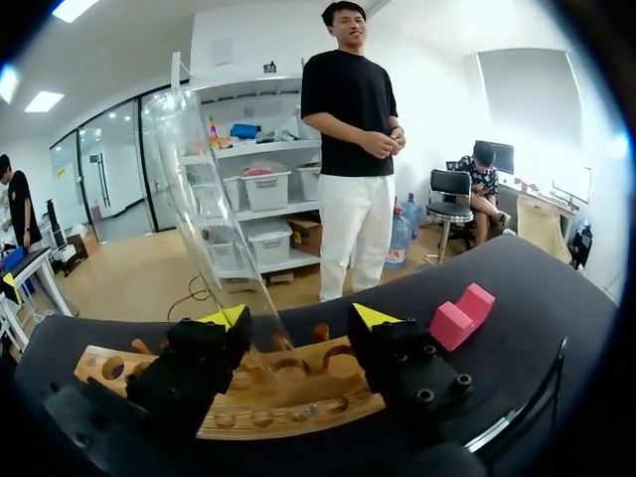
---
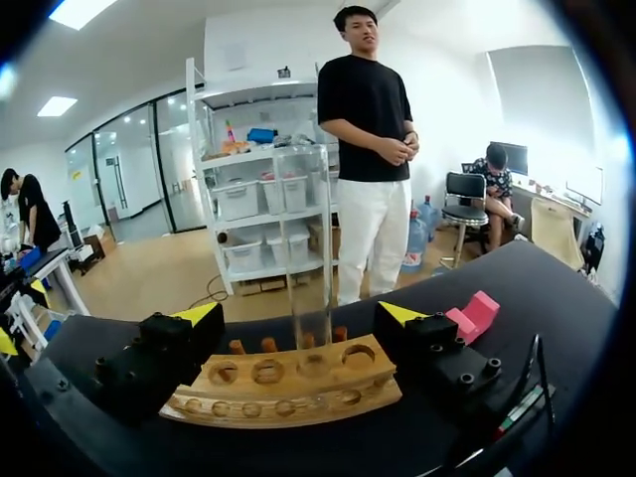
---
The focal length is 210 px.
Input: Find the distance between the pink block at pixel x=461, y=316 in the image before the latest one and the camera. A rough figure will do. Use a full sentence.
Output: The photo places the pink block at pixel x=461, y=316 in the image before the latest one at a depth of 16 cm.
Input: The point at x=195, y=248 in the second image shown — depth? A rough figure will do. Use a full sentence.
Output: The point at x=195, y=248 in the second image shown is at a depth of 237 cm.
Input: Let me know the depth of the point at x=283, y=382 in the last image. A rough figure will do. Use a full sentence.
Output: The point at x=283, y=382 in the last image sits 11 cm from the camera.
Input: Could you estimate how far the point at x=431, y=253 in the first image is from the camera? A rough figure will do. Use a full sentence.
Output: In camera coordinates, the point at x=431, y=253 in the first image has a depth of 172 cm.
